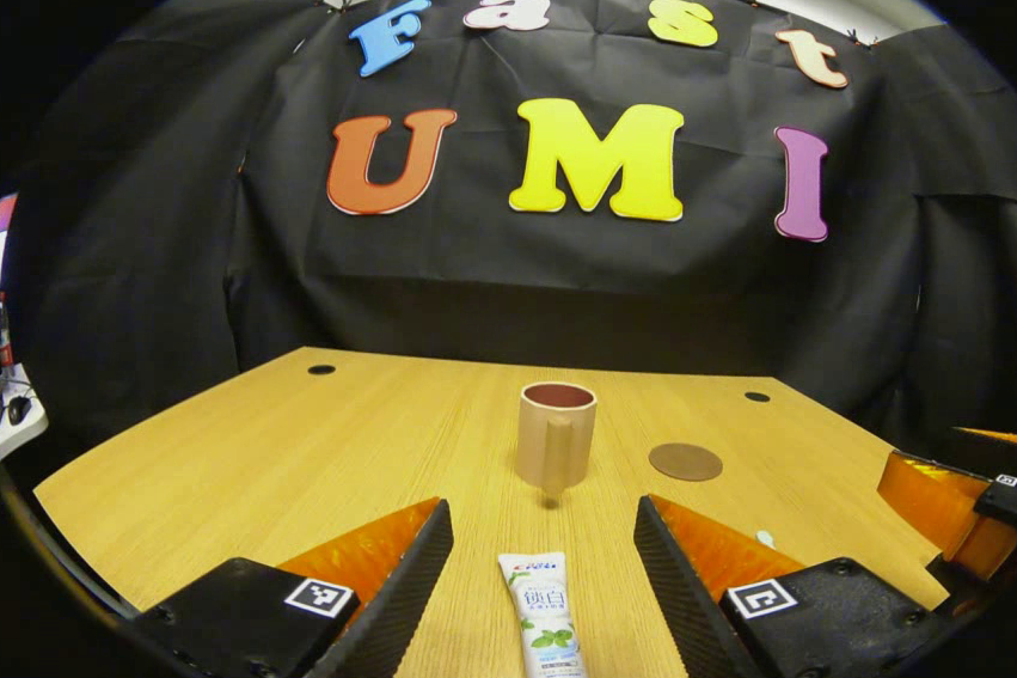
Between the tan cup seen at (547, 453) and the white toothpaste tube seen at (532, 570), the distance is 117 millimetres.
Depth-wise, of the white toothpaste tube and the round brown coaster, the nearer is the white toothpaste tube.
Measured across, the tan cup comes to 66 millimetres.
The tan cup has a depth from the camera of 307 millimetres.
